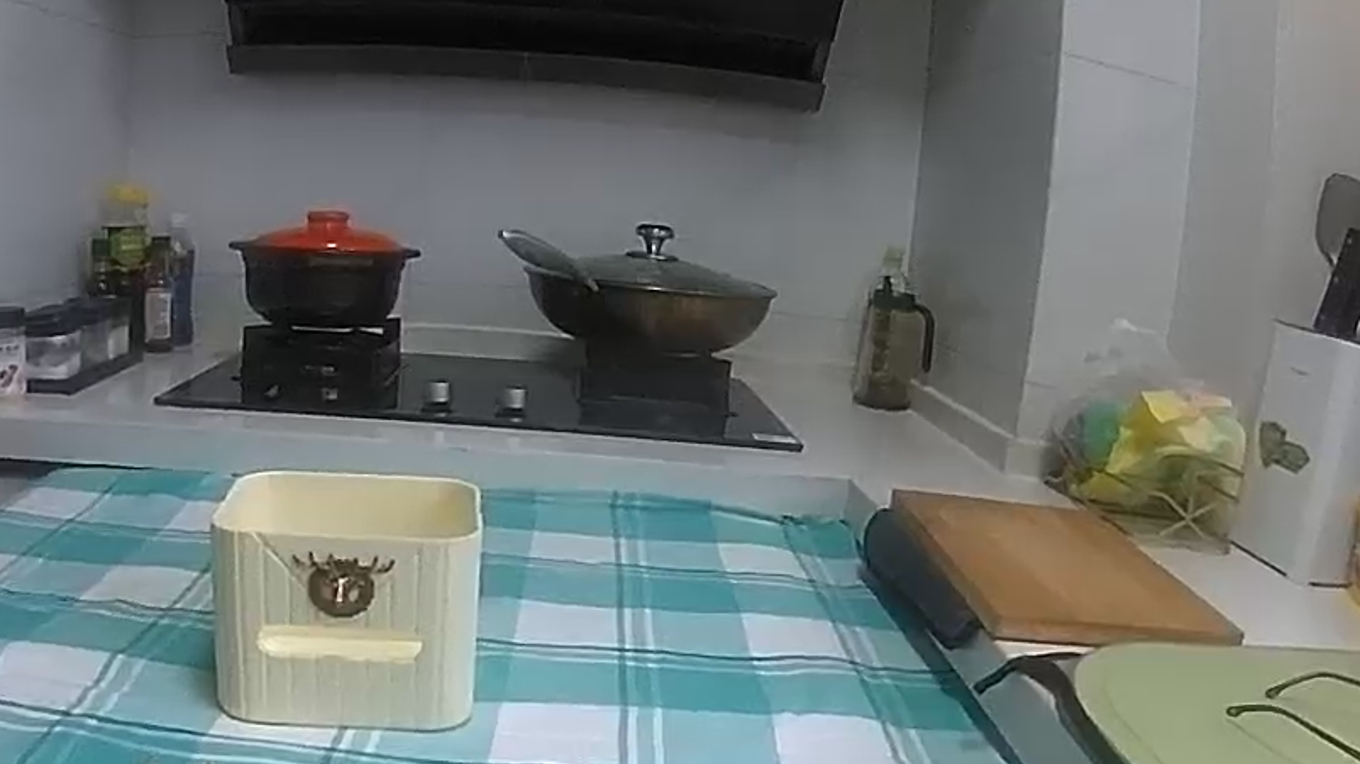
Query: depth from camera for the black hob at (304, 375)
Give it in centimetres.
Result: 128.0cm.
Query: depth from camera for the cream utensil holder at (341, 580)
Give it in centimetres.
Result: 58.9cm.
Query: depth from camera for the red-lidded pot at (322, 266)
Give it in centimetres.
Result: 124.2cm.
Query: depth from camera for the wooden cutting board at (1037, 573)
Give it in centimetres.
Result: 75.6cm.
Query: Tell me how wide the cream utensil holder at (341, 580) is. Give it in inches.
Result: 6.1in, roughly.
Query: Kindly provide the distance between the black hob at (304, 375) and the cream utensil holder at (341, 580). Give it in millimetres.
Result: roughly 754mm
